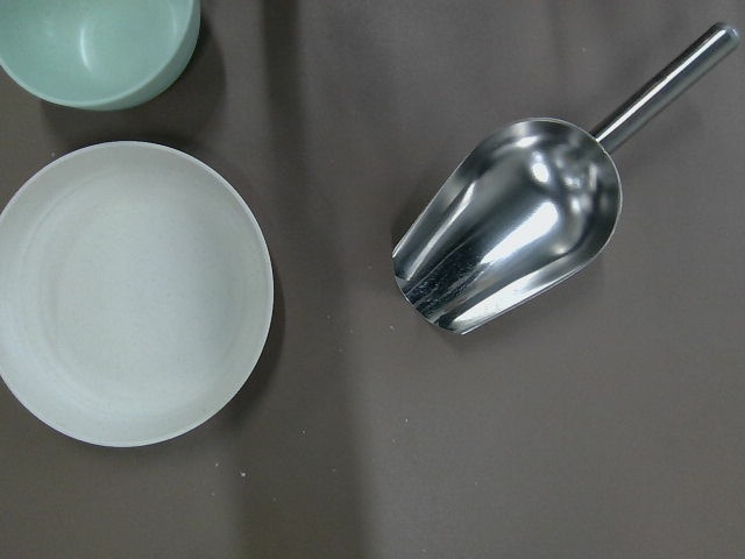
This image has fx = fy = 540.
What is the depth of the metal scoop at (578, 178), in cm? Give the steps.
Physical span ≈ 7.9 cm
Opposite edges: (541, 118), (612, 233)
Span in pixels = √((612 - 541)² + (233 - 118)²) = 135 px
Distance = focal length × physical span / span in pixels = 540 × 7.9 / 135 = 31.6 cm
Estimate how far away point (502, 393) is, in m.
0.356
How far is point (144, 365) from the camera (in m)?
0.373
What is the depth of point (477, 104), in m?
0.361
